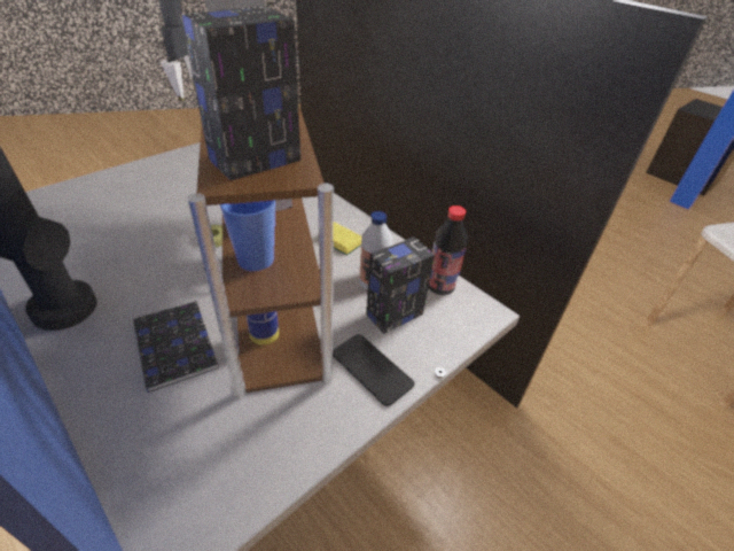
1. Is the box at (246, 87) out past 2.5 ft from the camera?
no
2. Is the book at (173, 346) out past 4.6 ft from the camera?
no
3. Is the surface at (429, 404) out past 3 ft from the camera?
yes
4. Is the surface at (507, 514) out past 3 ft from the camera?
yes
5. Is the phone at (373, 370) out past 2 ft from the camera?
yes
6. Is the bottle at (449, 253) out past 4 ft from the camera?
no
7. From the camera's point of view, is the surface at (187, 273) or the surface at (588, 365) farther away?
Checking the surface at (588, 365) against the surface at (187, 273), the farther from the camera turns out to be the surface at (588, 365).
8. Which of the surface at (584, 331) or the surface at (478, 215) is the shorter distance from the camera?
Between the surface at (584, 331) and the surface at (478, 215), the lens is nearest to the surface at (478, 215).
